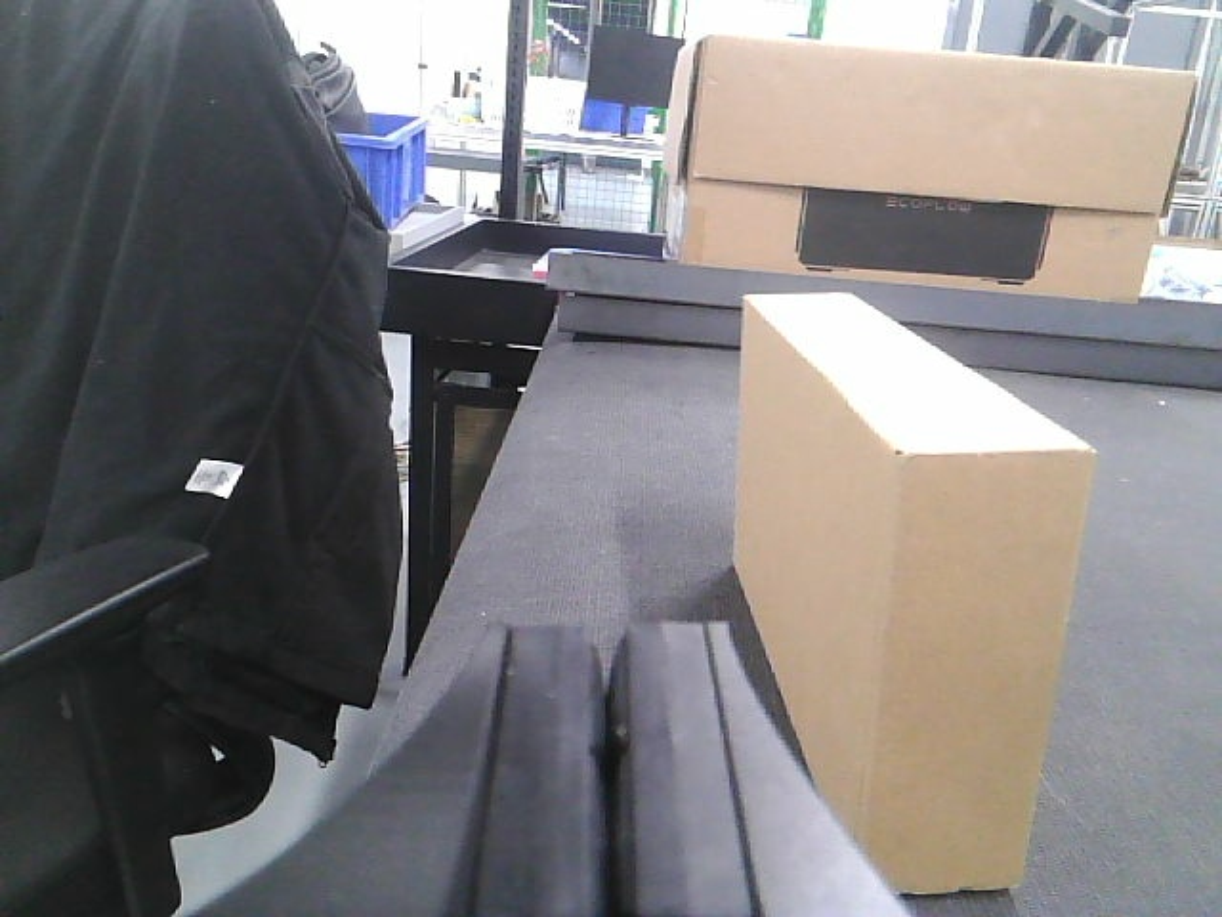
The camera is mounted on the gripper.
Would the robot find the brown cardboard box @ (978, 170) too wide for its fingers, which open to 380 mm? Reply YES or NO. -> NO.
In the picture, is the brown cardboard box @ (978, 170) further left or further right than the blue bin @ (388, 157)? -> Right.
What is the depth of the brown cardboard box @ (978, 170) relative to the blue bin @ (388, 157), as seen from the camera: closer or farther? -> Closer.
